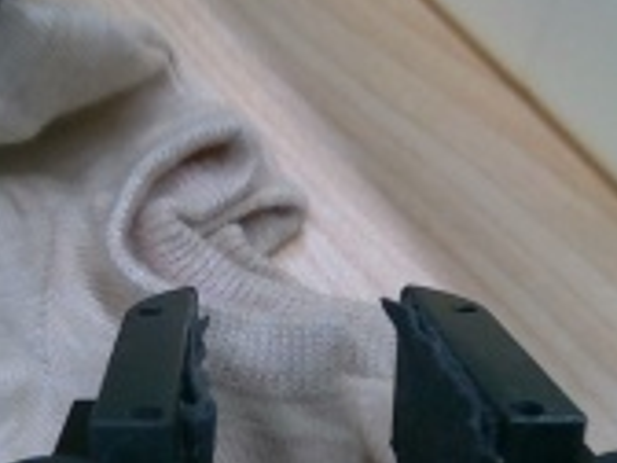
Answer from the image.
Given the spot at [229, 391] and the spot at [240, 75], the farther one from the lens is the spot at [240, 75].
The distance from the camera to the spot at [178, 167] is 121 mm.
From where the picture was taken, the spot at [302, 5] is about 184 mm away.
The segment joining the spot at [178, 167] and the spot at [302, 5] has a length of 77 mm.
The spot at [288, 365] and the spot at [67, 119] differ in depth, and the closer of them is the spot at [288, 365].
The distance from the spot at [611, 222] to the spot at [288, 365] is 81 mm.
